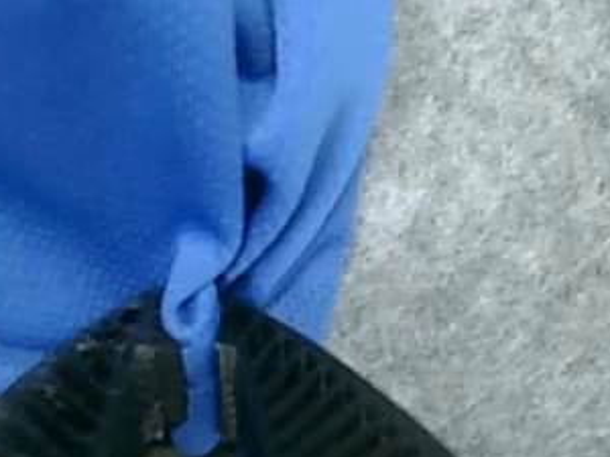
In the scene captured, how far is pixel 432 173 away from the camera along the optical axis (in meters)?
0.133

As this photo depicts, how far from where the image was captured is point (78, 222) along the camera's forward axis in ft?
0.387

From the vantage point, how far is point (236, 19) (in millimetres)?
114

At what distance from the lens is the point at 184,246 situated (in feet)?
0.395

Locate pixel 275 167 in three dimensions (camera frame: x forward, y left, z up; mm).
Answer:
(117, 4, 8)

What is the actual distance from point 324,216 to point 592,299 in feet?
0.163

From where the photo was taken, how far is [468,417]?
5.74 inches

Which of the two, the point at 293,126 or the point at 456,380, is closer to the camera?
the point at 293,126

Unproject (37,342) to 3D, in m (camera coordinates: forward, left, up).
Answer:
(0.120, 0.035, -0.015)

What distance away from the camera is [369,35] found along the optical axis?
0.117m

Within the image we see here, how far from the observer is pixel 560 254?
143 millimetres

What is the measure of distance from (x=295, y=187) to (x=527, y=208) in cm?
4.0

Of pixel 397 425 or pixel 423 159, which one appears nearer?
pixel 397 425

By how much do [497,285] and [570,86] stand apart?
3.1cm

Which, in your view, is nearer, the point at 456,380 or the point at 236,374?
the point at 236,374

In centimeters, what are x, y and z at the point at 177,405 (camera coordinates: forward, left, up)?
(12.2, 1.7, -2.3)

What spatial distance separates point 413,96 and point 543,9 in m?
0.022

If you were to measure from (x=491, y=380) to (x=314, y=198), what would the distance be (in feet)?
0.148

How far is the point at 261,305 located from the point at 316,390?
0.063 feet

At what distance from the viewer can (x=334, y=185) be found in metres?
0.122

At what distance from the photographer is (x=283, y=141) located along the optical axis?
11.6 cm
